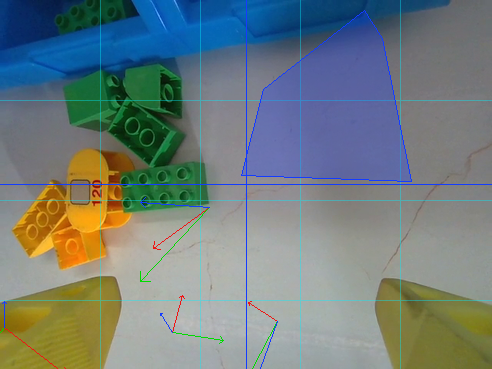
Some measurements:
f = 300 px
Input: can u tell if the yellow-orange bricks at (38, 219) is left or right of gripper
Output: Left.
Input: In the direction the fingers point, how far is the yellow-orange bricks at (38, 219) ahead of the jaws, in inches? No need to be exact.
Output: 6 in.
